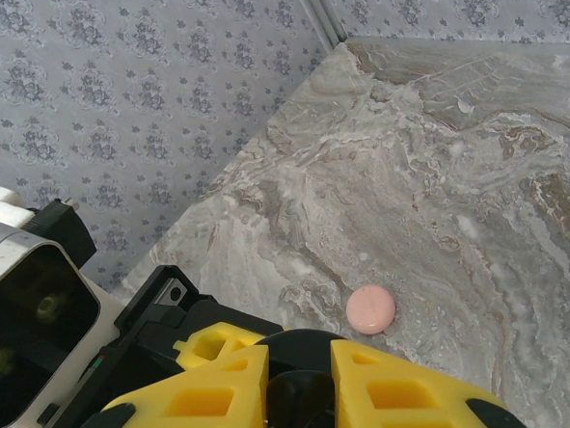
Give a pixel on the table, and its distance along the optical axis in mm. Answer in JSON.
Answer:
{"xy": [468, 179], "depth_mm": 412}

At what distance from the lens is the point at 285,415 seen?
8.6 centimetres

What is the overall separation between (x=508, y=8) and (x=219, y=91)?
0.47 m

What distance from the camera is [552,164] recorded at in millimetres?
371

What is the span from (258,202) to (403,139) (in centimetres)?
23.1

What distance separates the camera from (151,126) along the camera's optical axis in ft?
2.14

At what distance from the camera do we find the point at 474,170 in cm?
41.5

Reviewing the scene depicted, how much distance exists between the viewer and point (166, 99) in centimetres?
64.9

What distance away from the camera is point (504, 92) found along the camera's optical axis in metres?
0.45

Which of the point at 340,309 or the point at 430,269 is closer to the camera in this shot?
the point at 430,269

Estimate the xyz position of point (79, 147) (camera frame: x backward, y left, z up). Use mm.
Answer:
(-600, 324, 104)

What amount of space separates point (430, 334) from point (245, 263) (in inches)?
10.47

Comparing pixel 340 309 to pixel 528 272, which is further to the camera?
pixel 340 309

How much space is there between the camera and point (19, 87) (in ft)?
1.74

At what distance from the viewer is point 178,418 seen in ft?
0.20

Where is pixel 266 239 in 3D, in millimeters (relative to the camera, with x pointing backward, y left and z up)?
(-529, 25, -36)

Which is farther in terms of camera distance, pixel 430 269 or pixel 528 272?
pixel 430 269

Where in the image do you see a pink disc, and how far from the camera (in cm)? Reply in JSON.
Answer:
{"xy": [371, 309], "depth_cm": 36.3}

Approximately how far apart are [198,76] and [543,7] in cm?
51.6
